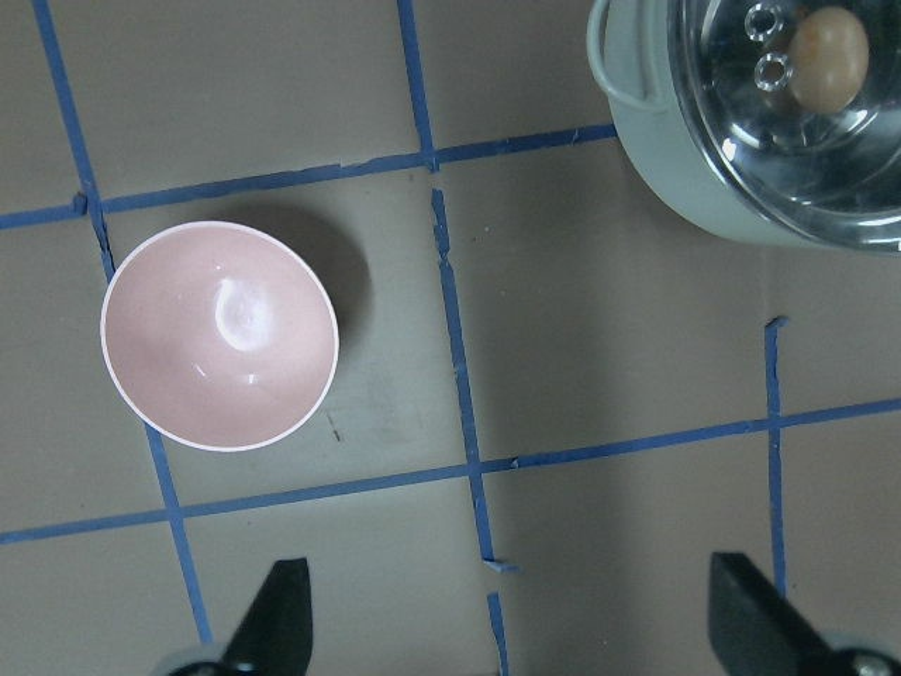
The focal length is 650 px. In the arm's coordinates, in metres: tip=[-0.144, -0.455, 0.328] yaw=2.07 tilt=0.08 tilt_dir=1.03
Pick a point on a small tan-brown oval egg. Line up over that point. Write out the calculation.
Small tan-brown oval egg: pixel (831, 45)
Going straight down, the gripper lands at: (456, 338)
Gap right in the image ≈ 0.216 m
Gap up in the image ≈ 0.179 m
Image right, in the arm's axes = (cos(yaw), sin(yaw)) = (cos(2.07), sin(2.07)) = (-0.479, 0.878)
Image up, in the arm's axes = (-sin(yaw), cos(yaw)) = (-0.878, -0.479)
Move = gap right * image right + gap up * image up = 0.216 * (-0.479, 0.878) + 0.179 * (-0.878, -0.479) = (-0.261, 0.104) m
Target = tip + move = (-0.144, -0.455) + (-0.261, 0.104) = (-0.405, -0.351) m
Distance to move = sqrt((-0.261)^2 + 0.104^2) = 0.281 m
Lined up already (within 0.02 m)? 0.281 >= 0.02, so no
